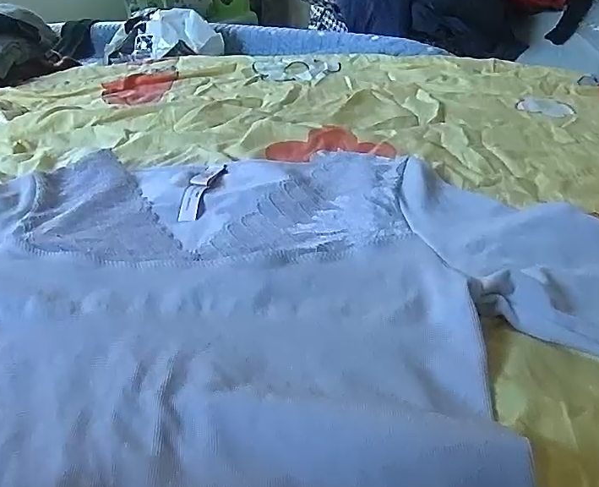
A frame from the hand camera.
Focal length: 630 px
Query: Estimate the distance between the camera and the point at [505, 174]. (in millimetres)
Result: ~434 mm
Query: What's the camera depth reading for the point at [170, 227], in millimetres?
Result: ~363 mm
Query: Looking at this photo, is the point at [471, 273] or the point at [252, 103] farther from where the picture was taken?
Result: The point at [252, 103]
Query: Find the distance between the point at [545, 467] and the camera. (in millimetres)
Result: ~200 mm
